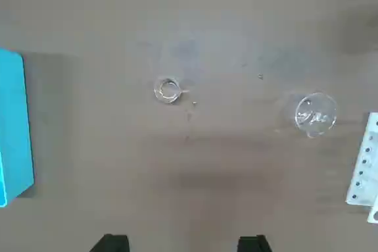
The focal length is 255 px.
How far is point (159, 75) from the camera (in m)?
0.547
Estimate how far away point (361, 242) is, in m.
0.647
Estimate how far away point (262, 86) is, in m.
0.547
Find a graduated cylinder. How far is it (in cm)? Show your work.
Location: (315, 113)
Endpoints: (300, 129), (331, 98)
Size in the image = sqrt((331 - 300)**2 + (129 - 98)**2) = 44 px
Real size ~ 9.2 cm
Depth = focal length * real size / size in the image = 255 * 9.2 / 44 = 53.3 cm
